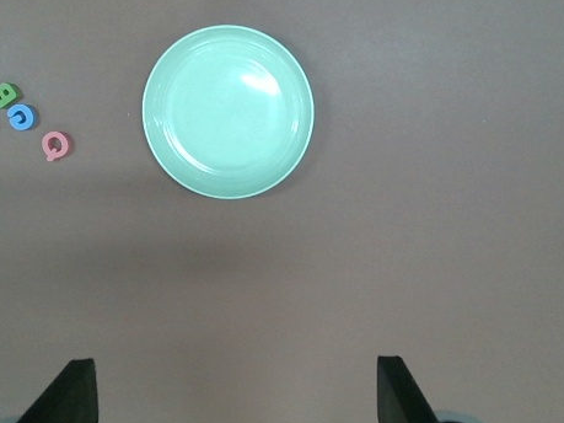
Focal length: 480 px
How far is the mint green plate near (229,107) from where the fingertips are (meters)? 0.438 m
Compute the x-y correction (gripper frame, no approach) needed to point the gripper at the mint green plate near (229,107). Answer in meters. 0.032 m left, 0.113 m up
